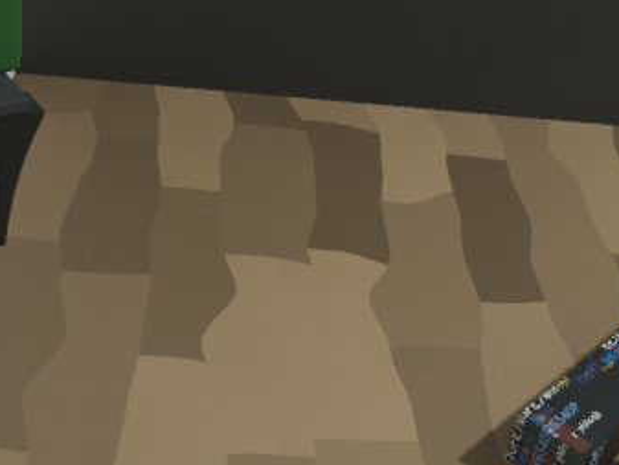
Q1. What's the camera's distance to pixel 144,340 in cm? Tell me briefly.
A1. Its depth is about 69.7 cm.

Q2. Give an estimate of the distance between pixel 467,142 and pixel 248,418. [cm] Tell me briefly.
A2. I'd say 38.9 cm.

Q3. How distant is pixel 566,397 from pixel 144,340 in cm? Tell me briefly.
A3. Just about 26.2 cm.

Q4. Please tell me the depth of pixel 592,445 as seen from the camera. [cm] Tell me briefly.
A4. Somewhere near 61.1 cm.

